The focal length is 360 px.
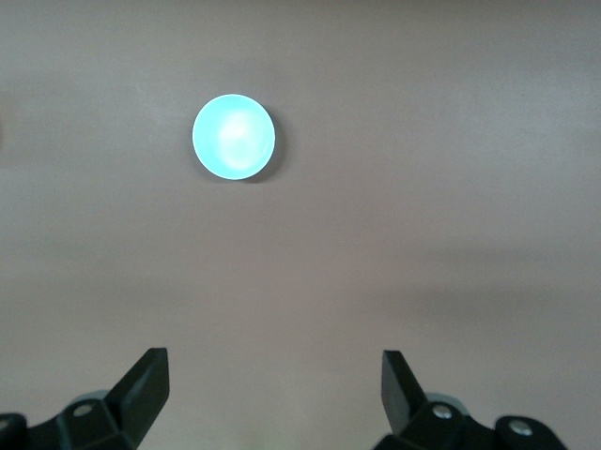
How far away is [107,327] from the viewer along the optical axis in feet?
2.05

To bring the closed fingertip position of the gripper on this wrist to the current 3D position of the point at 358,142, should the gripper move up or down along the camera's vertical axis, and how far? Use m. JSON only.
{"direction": "up", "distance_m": 0.189}

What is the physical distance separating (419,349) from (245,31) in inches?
22.61

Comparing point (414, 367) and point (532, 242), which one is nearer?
point (532, 242)

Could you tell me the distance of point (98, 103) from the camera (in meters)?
0.56

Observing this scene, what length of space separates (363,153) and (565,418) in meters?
0.57

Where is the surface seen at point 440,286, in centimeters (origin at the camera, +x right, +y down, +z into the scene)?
(22.4, 9.7, 58.8)

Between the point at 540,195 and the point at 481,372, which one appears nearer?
the point at 540,195

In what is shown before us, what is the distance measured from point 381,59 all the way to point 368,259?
0.998ft

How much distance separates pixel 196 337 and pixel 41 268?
0.945 feet

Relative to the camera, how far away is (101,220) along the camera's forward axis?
593 millimetres

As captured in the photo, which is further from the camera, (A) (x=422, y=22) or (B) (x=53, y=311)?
(B) (x=53, y=311)

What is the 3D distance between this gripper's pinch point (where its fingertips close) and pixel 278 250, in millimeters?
427

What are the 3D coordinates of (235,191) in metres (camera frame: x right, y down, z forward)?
(-0.107, -0.055, 0.577)

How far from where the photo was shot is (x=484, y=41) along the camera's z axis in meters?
0.52

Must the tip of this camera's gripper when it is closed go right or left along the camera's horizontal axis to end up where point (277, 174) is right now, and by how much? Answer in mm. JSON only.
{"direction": "left", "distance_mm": 29}

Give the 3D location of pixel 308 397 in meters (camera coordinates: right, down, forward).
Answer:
(0.010, 0.298, 0.632)

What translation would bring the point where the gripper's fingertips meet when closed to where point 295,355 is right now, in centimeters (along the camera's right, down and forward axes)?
(-0.2, 16.1, 45.5)

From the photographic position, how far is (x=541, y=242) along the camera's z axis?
0.57 meters

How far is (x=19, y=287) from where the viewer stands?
61.8 cm

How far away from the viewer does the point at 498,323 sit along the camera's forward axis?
0.59 metres

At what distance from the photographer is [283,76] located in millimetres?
544

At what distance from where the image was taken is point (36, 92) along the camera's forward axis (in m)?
0.56

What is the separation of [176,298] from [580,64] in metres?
0.72

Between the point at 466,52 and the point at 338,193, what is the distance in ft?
0.91
